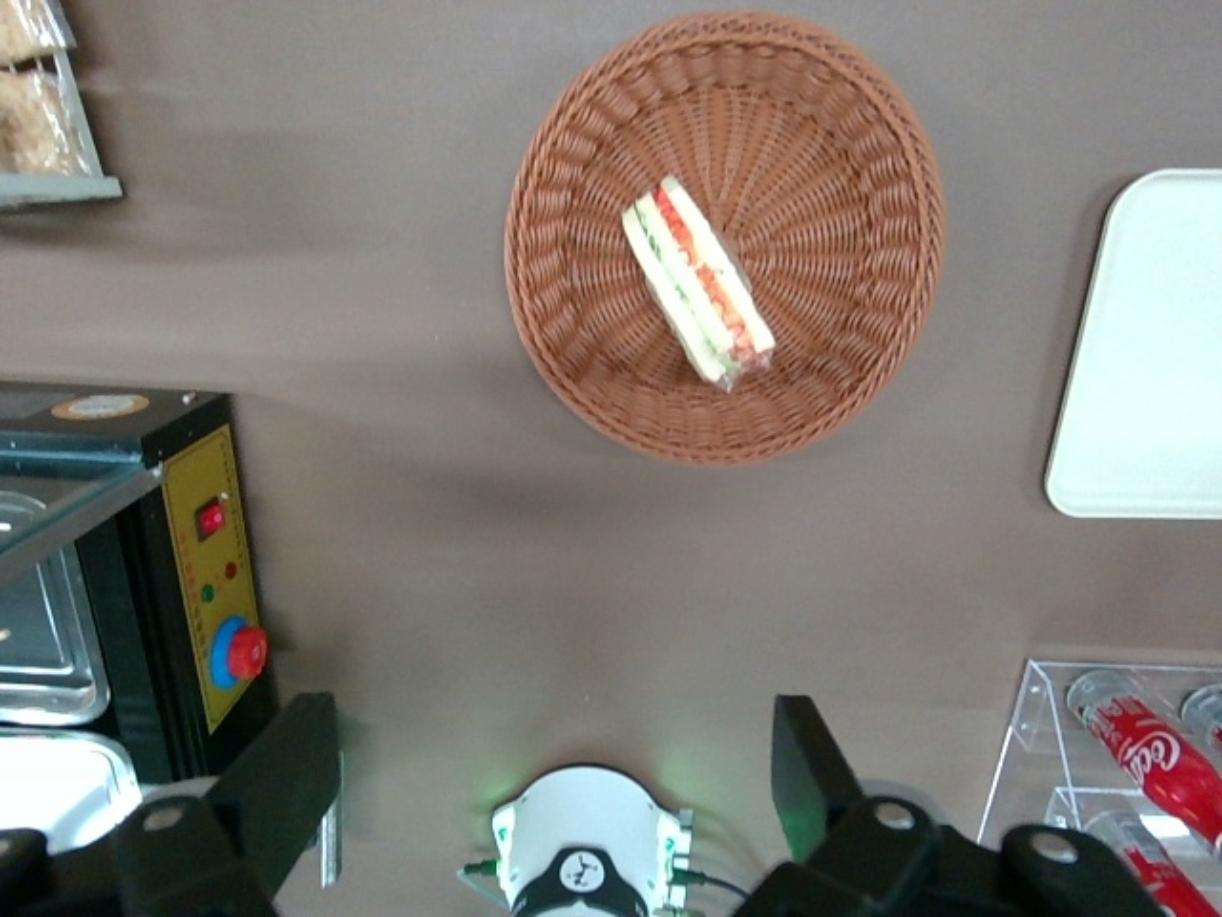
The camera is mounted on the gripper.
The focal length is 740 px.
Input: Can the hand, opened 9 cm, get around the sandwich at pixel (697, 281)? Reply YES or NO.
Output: YES.
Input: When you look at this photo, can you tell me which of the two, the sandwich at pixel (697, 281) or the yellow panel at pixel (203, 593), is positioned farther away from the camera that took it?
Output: The yellow panel is further away.
